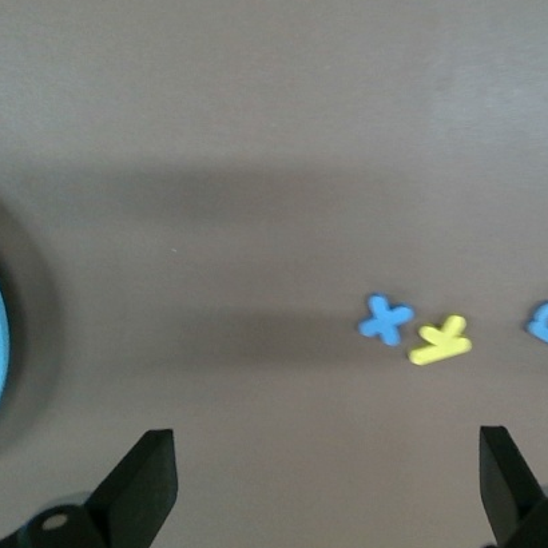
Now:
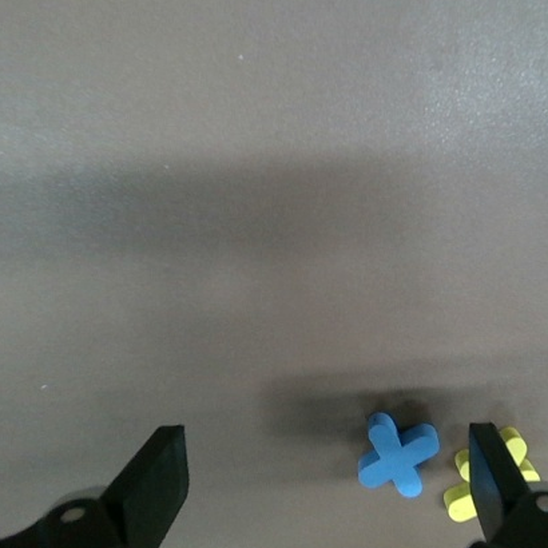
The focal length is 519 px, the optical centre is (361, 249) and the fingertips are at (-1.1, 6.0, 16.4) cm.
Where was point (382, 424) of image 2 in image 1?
[379, 297]
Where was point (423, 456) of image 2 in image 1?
[402, 320]
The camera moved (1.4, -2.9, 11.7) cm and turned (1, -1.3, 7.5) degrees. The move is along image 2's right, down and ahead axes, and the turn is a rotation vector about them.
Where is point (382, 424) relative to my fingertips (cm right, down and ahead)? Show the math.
Match in image 1: (379, 297)
Lens distortion: small
With the camera's turn undone = (379, 297) rotated by (-1, 1.3, -7.5) degrees = (398, 303)
Disparity in y = 303 − 424 = -121 px
Pixels from centre = 303 − 249 = 54 px
Depth = (focal length × move down − pixels from centre × move ahead) ÷ disparity = (519 × (-2.9) − 54 × 11.7) ÷ (-121) = (-1505.1 − 631.8) ÷ (-121) = -2136.9 ÷ (-121) = 17.7 cm
Right of the camera = (x − centre x) × depth ÷ focal length = (382 − 361) × 17.7 ÷ 519 = 0.7 cm
Down from the camera = (y − centre y) × depth ÷ focal length = (424 − 249) × 17.7 ÷ 519 = 6.0 cm
Offset = (right, down, depth) − fingertips = (0.7, 6.0, 17.7) − (-1.1, 6.0, 16.4) = (1.8, 0.0, 1.3) cm
Would closing now pinch that exact spot? maybe
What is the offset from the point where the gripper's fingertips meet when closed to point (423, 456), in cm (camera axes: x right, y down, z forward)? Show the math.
Match in image 1: (402, 320)
Lens distortion: small
With the camera's turn undone = (402, 320) rotated by (-1, 1.3, -7.5) degrees = (424, 323)
Disparity in y = 323 − 456 = -133 px
Pixels from centre = 323 − 249 = 74 px
Depth = (focal length × move down − pixels from centre × move ahead) ÷ disparity = (519 × (-2.9) − 74 × 11.7) ÷ (-133) = (-1505.1 − 865.8) ÷ (-133) = -2370.9 ÷ (-133) = 17.8 cm
Right of the camera = (x − centre x) × depth ÷ focal length = (423 − 361) × 17.8 ÷ 519 = 2.1 cm
Down from the camera = (y − centre y) × depth ÷ focal length = (456 − 249) × 17.8 ÷ 519 = 7.1 cm
Offset = (right, down, depth) − fingertips = (2.1, 7.1, 17.8) − (-1.1, 6.0, 16.4) = (3.2, 1.1, 1.4) cm
Would closing now pinch that exact spot? maybe
